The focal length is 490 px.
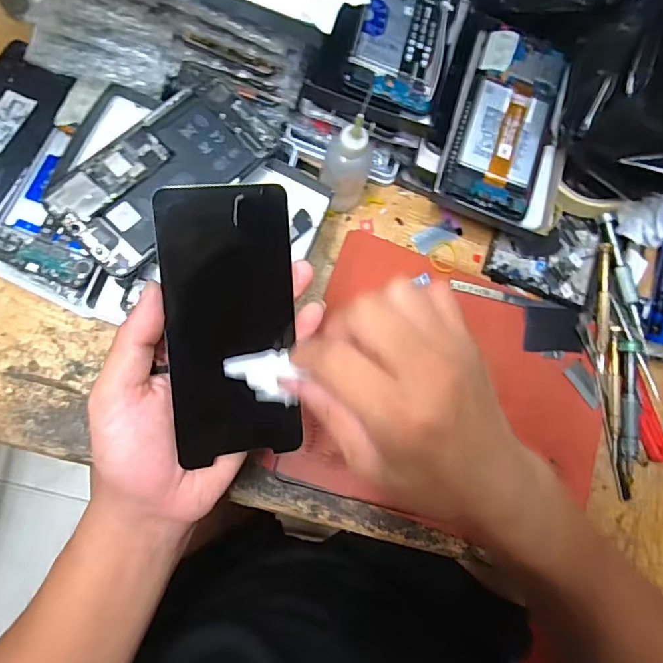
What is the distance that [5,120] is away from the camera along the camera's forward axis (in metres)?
0.365

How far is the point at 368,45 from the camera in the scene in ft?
1.189

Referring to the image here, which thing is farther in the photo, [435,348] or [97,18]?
[97,18]

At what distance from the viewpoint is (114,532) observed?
26.1cm

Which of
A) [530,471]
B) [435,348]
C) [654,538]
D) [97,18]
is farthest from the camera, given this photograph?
[654,538]

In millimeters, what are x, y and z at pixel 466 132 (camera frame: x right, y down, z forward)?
(107, -158, 384)

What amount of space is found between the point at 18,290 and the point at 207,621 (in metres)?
0.298

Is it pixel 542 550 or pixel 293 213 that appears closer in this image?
pixel 542 550

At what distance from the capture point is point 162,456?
25.2cm

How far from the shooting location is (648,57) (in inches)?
12.55

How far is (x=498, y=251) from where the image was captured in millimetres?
427

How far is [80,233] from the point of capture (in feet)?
1.017

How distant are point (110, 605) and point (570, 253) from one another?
1.421 ft

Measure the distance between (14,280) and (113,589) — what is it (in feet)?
0.751

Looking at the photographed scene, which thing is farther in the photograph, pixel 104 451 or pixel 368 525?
pixel 368 525

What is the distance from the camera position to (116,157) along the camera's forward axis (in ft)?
1.054

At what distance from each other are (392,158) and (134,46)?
21.1cm

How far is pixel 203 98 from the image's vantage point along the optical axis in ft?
1.128

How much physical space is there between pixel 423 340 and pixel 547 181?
0.243 meters

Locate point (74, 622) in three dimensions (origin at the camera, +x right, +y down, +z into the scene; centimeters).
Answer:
(-14.2, 16.0, 27.0)

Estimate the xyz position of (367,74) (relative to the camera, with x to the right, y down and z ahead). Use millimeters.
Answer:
(27, -195, 363)

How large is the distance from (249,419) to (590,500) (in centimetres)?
29.4

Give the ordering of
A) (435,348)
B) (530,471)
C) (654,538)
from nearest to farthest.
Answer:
(435,348) < (530,471) < (654,538)
